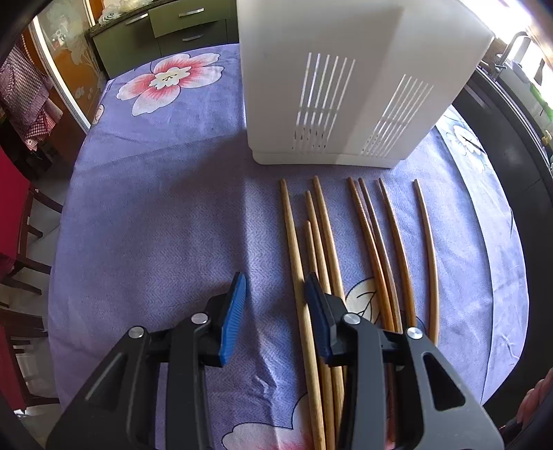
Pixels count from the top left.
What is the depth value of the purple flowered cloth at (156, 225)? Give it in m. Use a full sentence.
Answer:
The camera sees the purple flowered cloth at (156, 225) at a depth of 0.140 m.
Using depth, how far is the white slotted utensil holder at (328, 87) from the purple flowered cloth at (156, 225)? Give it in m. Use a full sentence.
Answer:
A straight line from the white slotted utensil holder at (328, 87) to the purple flowered cloth at (156, 225) would be 0.145 m long.
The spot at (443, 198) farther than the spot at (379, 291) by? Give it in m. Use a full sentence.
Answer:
The depth of the spot at (443, 198) exceeds that of the spot at (379, 291) by 0.034 m.
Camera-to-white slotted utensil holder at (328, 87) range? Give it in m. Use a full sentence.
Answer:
Looking through the camera, the white slotted utensil holder at (328, 87) is about 0.091 m away.
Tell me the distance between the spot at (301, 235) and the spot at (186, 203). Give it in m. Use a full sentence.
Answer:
In the real scene, the spot at (301, 235) and the spot at (186, 203) are separated by 0.087 m, point to point.
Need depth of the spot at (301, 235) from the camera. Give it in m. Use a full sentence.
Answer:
By my estimate, the spot at (301, 235) is 0.142 m from the camera.
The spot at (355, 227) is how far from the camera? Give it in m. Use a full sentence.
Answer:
The estimated depth of the spot at (355, 227) from the camera is 0.147 m.
